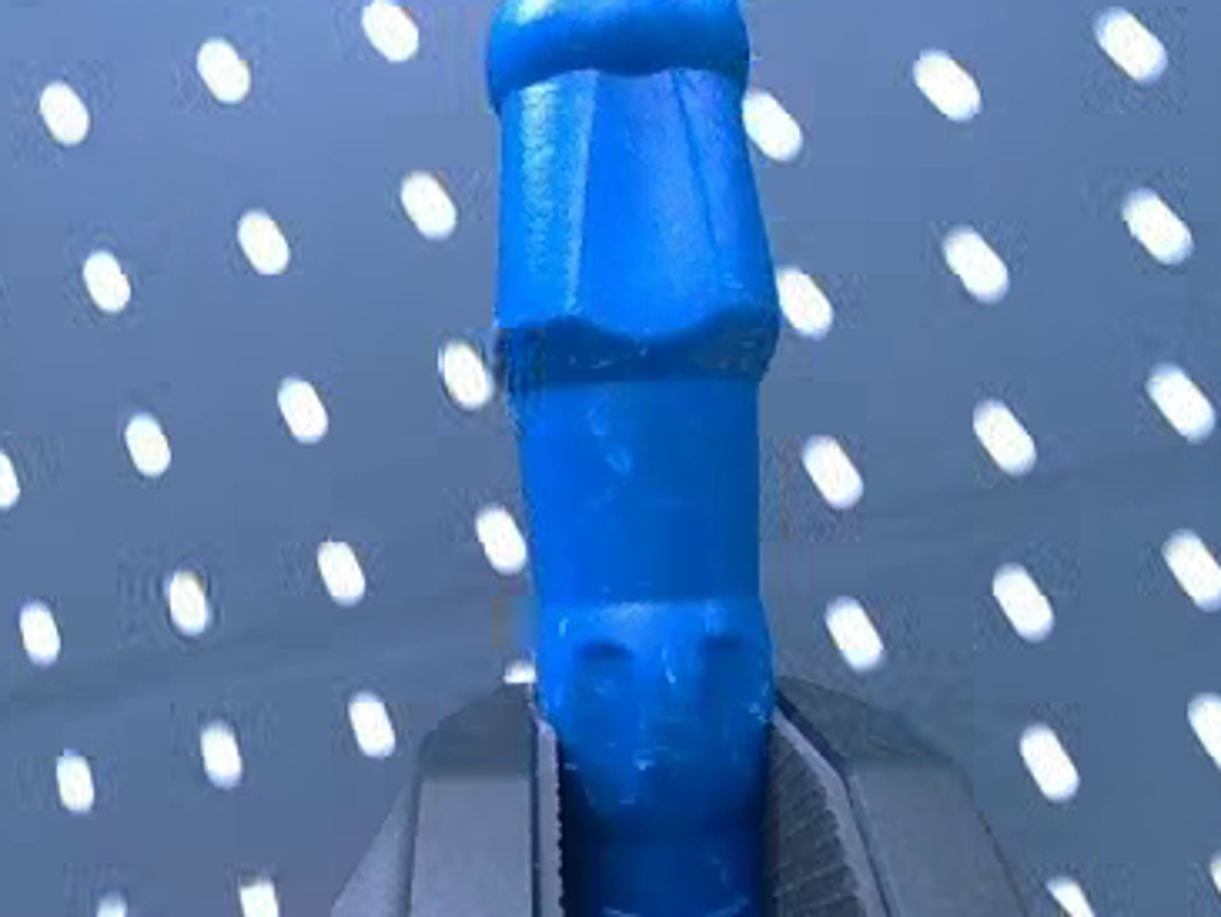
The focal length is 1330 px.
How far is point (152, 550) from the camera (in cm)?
19.6
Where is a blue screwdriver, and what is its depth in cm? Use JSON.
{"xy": [637, 276], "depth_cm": 8.7}
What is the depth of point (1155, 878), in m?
0.18
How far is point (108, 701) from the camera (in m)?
0.20
